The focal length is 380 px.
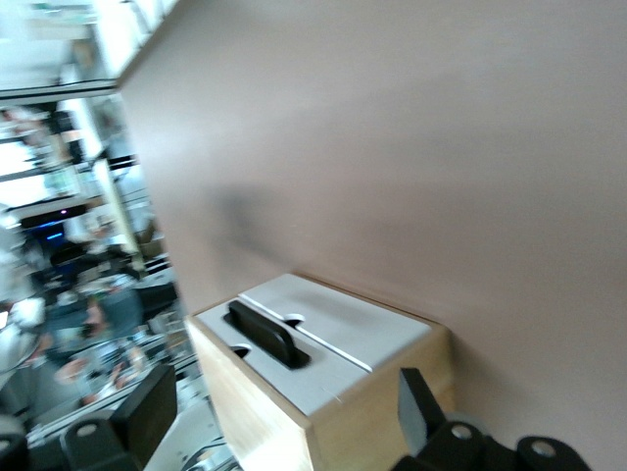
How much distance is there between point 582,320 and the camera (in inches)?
12.09

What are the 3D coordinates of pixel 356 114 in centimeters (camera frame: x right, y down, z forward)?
(4.7, -14.3, 44.2)

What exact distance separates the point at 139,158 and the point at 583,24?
1.50 metres

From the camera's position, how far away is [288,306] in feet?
1.84

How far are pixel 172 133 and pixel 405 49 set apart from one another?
2.730 feet

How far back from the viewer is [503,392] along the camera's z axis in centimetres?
39.6

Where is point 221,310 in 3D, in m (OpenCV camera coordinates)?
(-0.149, 0.116, 0.598)

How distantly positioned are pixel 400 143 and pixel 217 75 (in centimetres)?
45.7

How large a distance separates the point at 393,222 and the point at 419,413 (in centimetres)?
34.5

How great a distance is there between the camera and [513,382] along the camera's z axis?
0.38 m

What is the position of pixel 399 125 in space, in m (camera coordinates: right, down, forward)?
(0.087, -0.117, 0.395)

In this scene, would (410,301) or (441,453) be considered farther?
(410,301)

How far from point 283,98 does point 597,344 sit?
471 mm

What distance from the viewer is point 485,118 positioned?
319mm

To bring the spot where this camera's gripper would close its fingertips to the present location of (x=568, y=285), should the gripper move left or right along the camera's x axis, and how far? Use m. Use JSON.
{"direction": "right", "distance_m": 0.217}

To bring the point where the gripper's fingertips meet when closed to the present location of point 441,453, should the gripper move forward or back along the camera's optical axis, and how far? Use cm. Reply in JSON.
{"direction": "back", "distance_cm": 6.8}

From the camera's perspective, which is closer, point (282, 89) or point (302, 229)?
point (282, 89)

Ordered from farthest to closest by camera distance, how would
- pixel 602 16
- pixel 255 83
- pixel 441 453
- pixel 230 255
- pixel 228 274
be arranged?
pixel 228 274 → pixel 230 255 → pixel 255 83 → pixel 602 16 → pixel 441 453

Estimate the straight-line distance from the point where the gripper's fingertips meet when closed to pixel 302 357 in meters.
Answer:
0.27

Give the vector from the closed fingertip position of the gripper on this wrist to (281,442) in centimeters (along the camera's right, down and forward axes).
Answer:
(-2.4, 14.7, 21.7)

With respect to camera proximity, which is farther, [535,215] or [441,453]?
[535,215]

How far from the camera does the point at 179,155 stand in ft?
3.44

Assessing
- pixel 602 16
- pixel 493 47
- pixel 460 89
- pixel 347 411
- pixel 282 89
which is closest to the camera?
pixel 602 16

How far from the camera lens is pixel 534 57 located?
27.5cm

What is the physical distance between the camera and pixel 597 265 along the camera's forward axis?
28.6 cm

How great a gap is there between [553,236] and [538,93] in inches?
4.43

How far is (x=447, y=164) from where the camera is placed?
364mm
